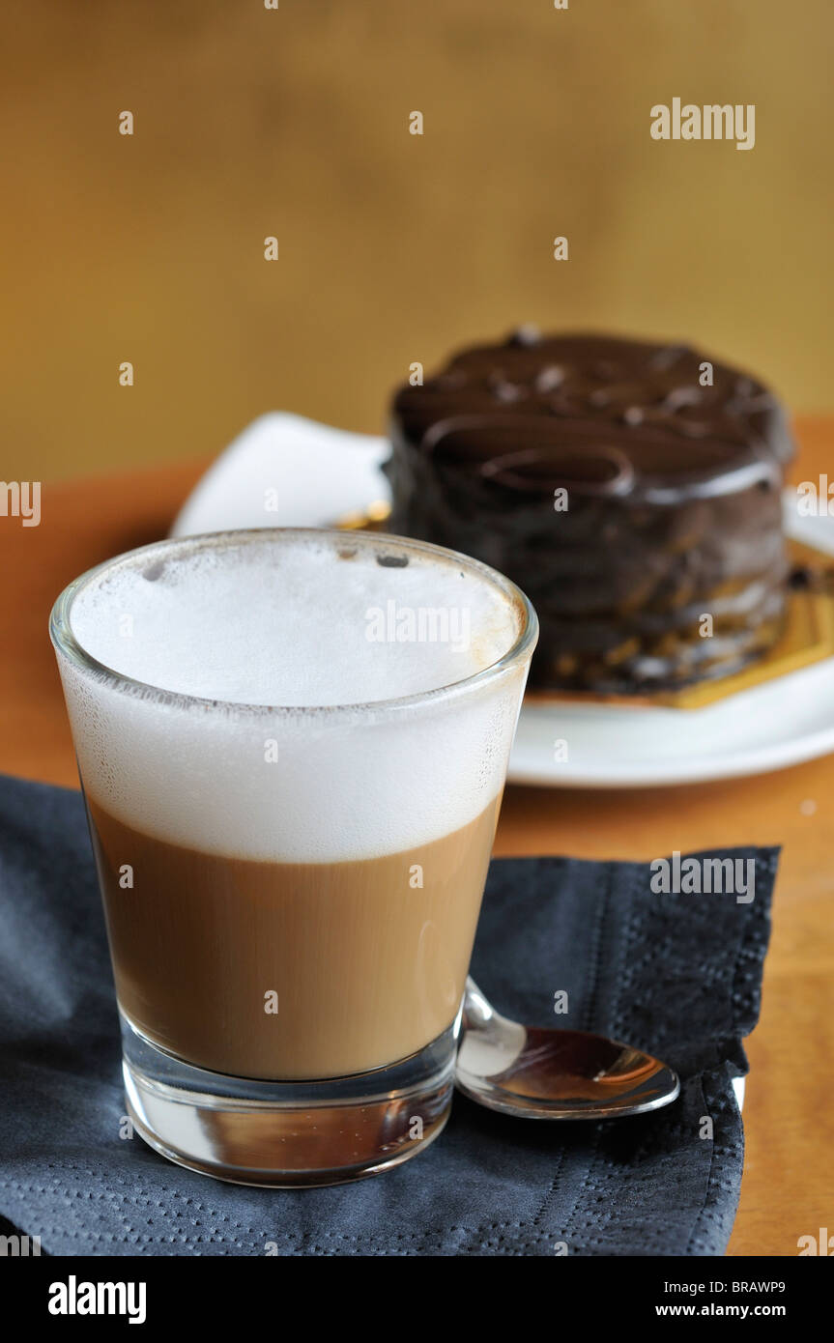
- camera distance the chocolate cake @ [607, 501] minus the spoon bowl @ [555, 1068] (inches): 6
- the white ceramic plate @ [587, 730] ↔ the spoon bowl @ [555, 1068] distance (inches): 6
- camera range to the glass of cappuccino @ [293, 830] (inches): 12
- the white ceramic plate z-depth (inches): 19
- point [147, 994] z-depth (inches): 13
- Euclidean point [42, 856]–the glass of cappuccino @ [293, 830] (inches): 3
